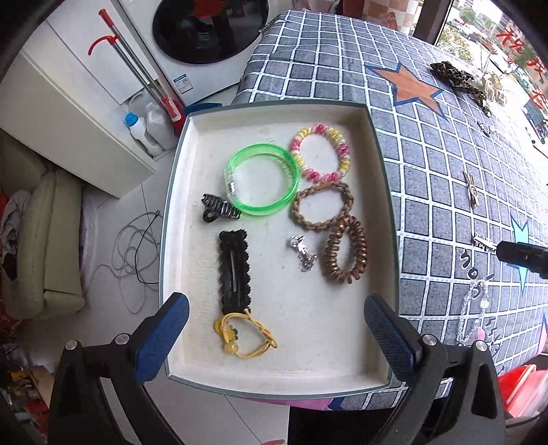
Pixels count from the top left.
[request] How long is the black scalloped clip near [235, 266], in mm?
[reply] 77 mm.
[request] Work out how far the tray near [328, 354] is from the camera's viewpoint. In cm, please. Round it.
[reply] 18 cm.
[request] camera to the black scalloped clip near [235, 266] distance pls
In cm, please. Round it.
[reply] 20 cm.
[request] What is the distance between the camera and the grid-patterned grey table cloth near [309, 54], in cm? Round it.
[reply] 26 cm.
